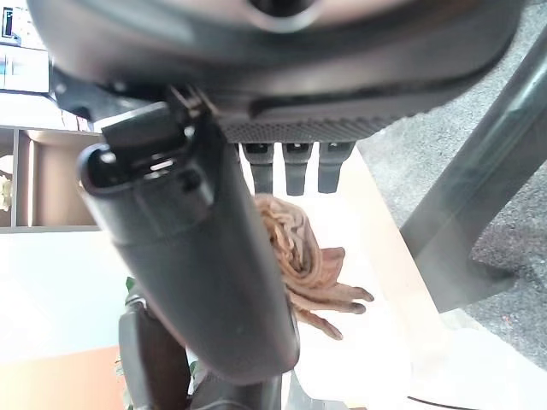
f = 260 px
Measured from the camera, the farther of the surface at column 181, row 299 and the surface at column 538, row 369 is the surface at column 538, row 369.
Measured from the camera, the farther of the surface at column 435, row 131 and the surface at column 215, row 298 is the surface at column 435, row 131.
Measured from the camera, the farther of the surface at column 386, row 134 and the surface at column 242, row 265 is the surface at column 386, row 134.
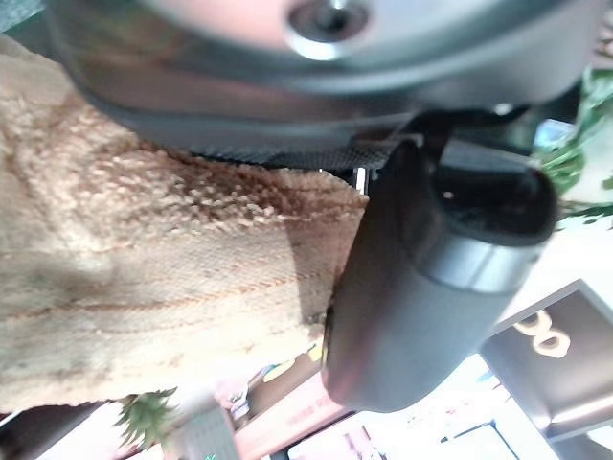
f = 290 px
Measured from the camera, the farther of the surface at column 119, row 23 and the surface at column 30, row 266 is the surface at column 30, row 266.
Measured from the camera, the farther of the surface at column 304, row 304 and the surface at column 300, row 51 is the surface at column 304, row 304.
